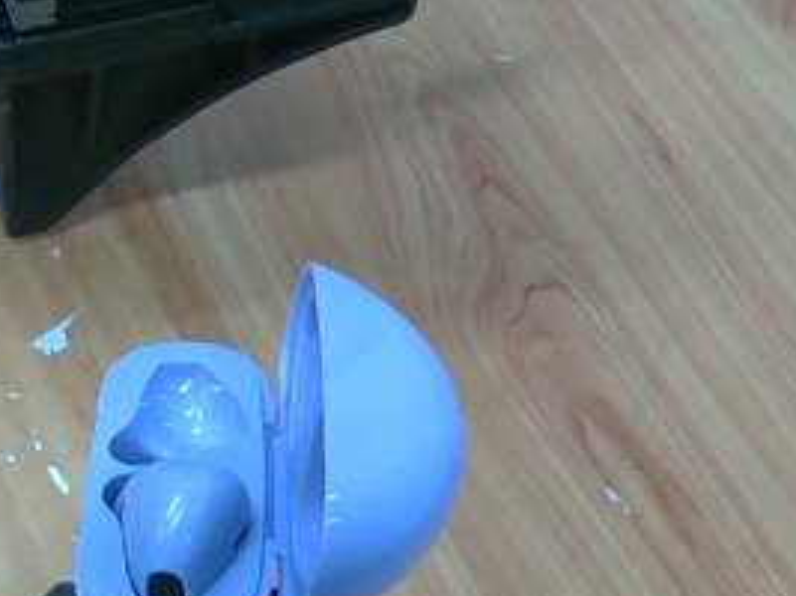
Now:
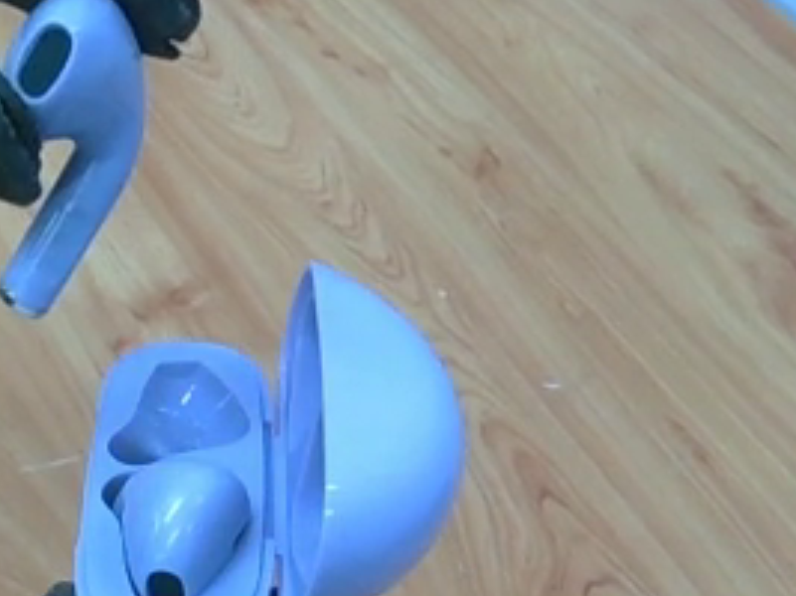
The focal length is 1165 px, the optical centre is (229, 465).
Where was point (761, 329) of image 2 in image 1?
[738, 17]
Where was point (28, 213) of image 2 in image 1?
out of view
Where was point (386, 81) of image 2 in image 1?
out of view
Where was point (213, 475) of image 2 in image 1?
moved
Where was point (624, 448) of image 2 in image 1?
[579, 137]
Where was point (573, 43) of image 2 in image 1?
out of view
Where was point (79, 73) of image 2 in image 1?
moved
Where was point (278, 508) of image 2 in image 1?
moved
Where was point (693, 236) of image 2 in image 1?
out of view
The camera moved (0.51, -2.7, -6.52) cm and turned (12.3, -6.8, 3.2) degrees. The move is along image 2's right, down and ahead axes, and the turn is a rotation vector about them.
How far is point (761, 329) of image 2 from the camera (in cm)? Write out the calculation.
Match in image 1: (738, 17)
Lens distortion: small
Corrected for the turn = (738, 17) rotated by (-12.3, 6.8, -3.2) degrees = (856, 238)
Parallax in x = 856 - 761 = 95 px
Pixels from centre = 856 - 229 = 627 px
Depth = (focal length · move right - pixels from centre · move ahead) / parallax = (1165 · 0.51 - 627 · (-6.52)) / 95 = (594.15 - (-4088.04)) / 95 = 4682.19 / 95 = 49.3 cm
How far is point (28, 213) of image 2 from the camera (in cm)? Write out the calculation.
Match in image 1: out of view, so can't triangulate
Depth by eye ≈ 51.7 cm
